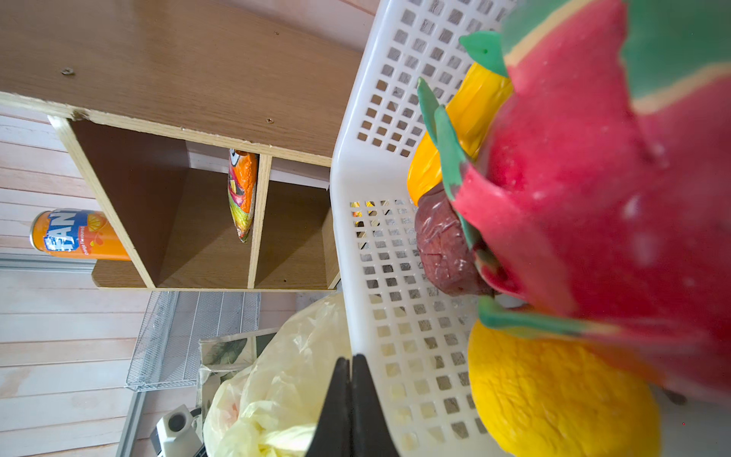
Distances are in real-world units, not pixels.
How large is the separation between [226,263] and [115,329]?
2.021 ft

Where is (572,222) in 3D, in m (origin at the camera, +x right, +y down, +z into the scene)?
(0.060, 0.000, 0.068)

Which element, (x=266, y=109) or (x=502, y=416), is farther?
(x=266, y=109)

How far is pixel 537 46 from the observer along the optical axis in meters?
0.083

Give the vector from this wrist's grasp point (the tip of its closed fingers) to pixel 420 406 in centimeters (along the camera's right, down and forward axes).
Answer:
(4.1, 4.3, 4.5)

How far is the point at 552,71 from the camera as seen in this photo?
0.077 metres

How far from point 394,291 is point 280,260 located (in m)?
0.377

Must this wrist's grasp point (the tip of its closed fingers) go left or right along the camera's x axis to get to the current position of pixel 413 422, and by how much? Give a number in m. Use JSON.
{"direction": "right", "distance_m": 0.036}

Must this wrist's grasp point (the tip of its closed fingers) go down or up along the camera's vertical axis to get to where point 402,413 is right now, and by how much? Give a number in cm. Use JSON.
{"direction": "down", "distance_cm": 4.5}

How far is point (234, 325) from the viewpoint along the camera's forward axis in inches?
31.59

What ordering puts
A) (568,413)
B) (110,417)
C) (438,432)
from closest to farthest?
(568,413) → (438,432) → (110,417)

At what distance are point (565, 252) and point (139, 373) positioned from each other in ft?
3.043

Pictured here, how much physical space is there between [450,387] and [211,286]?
422 millimetres

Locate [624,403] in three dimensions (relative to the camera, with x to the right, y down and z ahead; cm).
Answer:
(9.6, 5.8, 8.9)

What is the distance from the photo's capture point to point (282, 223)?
0.565 metres

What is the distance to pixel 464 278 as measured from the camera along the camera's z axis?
140 millimetres

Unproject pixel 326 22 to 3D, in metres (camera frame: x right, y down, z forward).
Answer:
(-0.034, -0.314, 0.422)

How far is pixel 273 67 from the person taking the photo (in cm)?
30.7

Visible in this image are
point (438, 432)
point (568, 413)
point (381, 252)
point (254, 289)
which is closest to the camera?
point (568, 413)

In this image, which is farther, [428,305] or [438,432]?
[428,305]

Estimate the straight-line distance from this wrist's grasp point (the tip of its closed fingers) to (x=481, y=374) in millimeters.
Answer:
67

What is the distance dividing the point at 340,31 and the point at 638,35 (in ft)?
1.525

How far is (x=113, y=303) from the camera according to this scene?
0.811m

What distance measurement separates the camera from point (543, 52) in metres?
0.081

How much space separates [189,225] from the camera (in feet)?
1.614

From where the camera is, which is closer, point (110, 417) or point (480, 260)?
point (480, 260)
